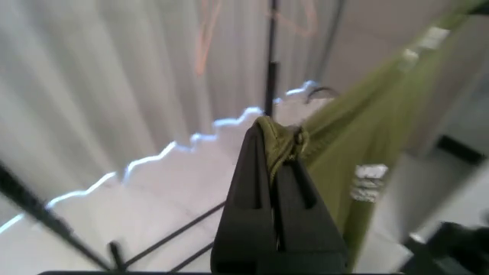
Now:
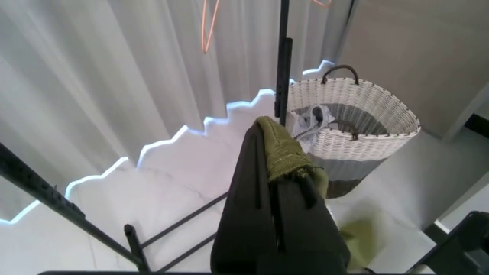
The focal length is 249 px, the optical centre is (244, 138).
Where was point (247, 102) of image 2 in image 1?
[233, 120]
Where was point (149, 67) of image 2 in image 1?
[140, 84]
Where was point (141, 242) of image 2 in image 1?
[126, 259]
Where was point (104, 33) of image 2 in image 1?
[97, 52]
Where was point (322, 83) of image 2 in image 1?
[306, 103]
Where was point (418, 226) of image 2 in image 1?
[397, 239]
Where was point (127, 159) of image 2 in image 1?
[113, 175]
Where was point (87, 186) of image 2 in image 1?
[70, 202]
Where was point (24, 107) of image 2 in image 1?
[11, 121]
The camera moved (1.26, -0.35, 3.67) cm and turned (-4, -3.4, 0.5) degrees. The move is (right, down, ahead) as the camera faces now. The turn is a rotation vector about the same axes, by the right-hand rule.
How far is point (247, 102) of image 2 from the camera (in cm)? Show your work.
Same point in image 1: (233, 120)
Lens distortion: small
Without the rotation = (233, 120) rotated by (4, 3.4, -0.5) degrees = (248, 102)
Disparity in x = 248 - 247 = 1 px, too small to triangulate
Estimated depth ≈ 164.7 cm
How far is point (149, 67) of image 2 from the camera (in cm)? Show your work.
Same point in image 1: (140, 84)
Lens distortion: small
Without the rotation = (140, 84) rotated by (4, 3.4, -0.5) degrees = (155, 68)
Disparity in x = 155 - 149 = 6 px, too small to triangulate
Estimated depth ≈ 113.9 cm
